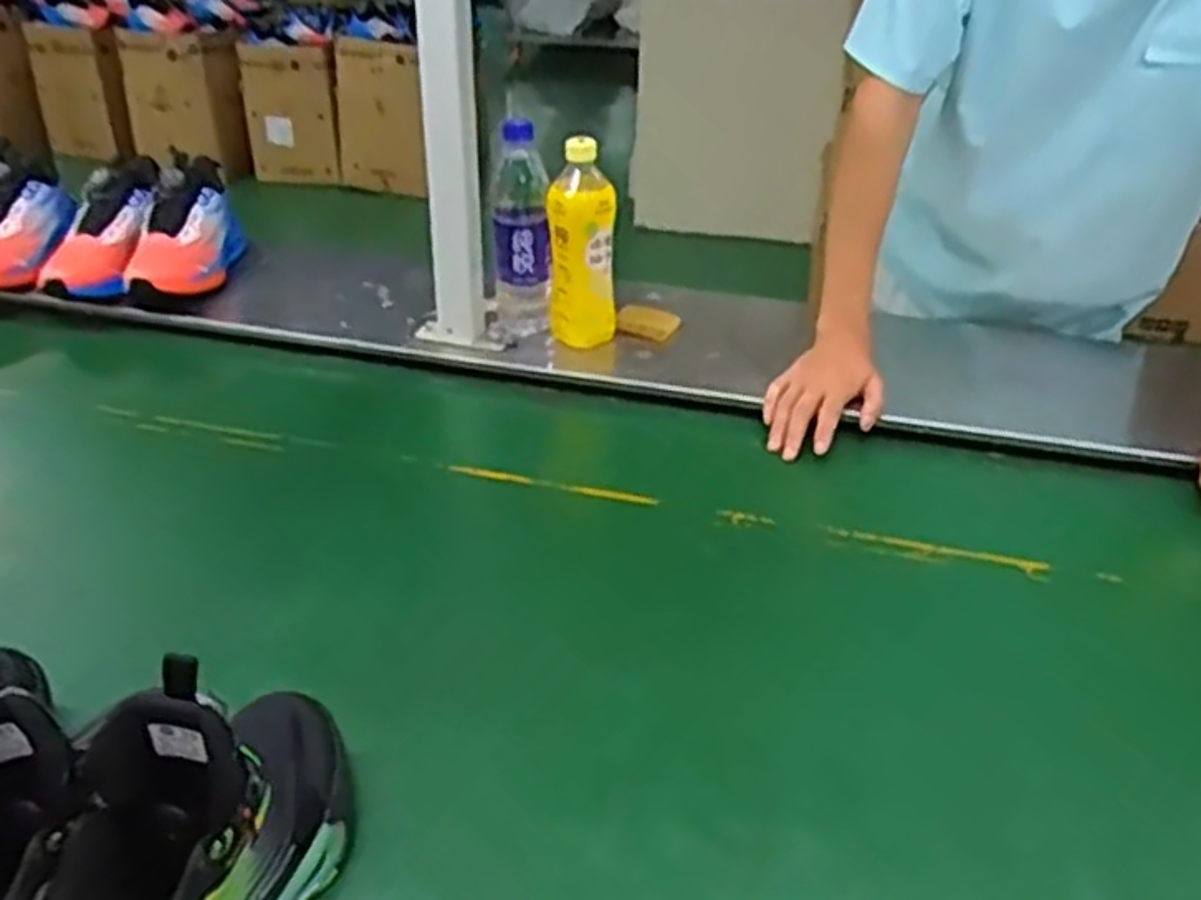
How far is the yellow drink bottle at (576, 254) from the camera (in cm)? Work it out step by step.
Edges: (581, 134), (580, 350)
Real span: about 22.9 cm
Span in the image = sqrt((581 - 580)^2 + (350 - 134)^2) = 216 px
Focal length: about 1040 px
Distance from the camera = focal length * real span / span in the image = 1040 * 22.9 / 216 = 110.3 cm
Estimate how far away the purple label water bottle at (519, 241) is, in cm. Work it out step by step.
Edges: (519, 117), (519, 338)
Real span: about 23.7 cm
Span in the image = 338 - 117 = 221 px
Distance from the camera = focal length * real span / span in the image = 1040 * 23.7 / 221 = 111.5 cm
